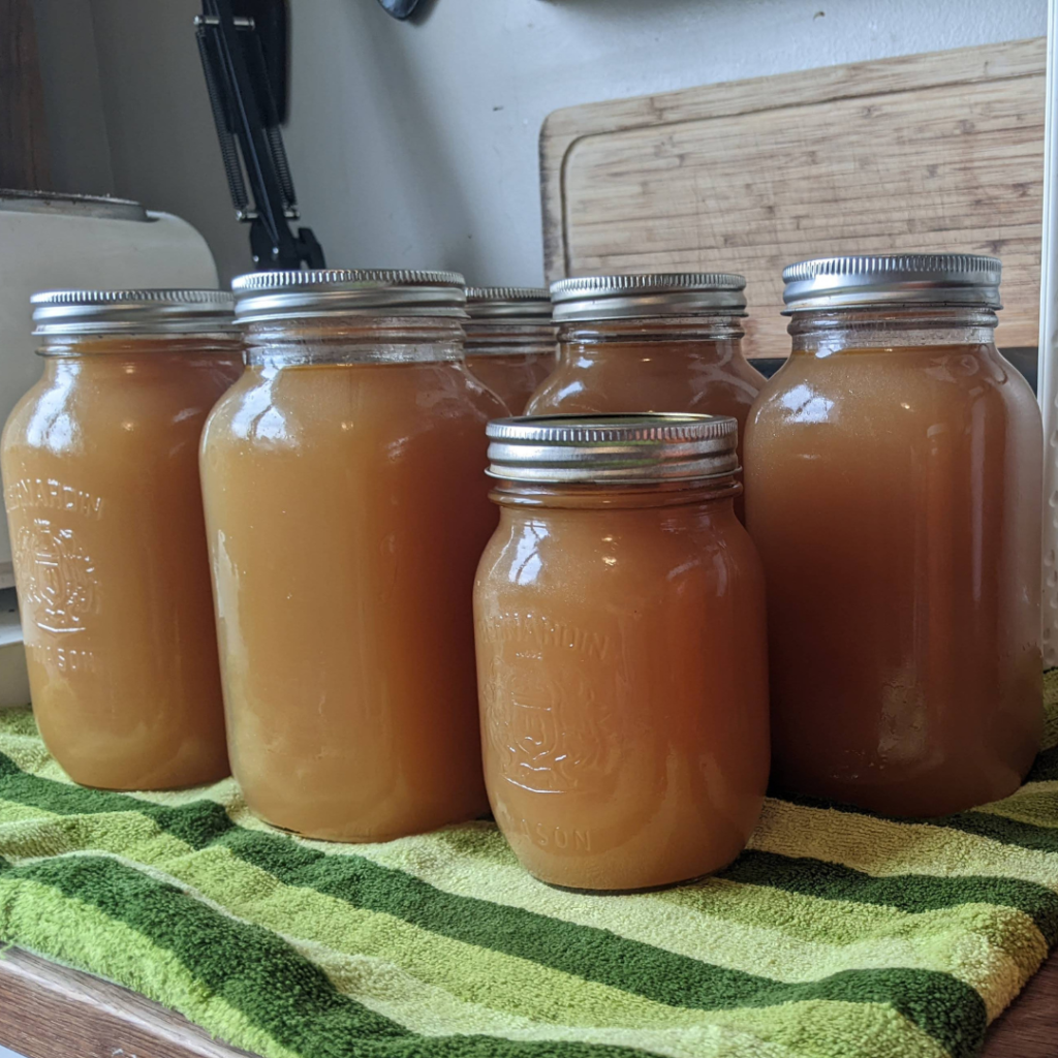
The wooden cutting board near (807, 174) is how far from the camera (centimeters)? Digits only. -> 82.0
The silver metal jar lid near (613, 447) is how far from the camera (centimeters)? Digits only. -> 53.7
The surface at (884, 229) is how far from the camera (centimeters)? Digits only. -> 80.1
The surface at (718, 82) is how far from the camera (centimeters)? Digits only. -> 83.7
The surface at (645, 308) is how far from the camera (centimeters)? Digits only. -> 63.3
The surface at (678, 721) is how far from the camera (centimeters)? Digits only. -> 55.2
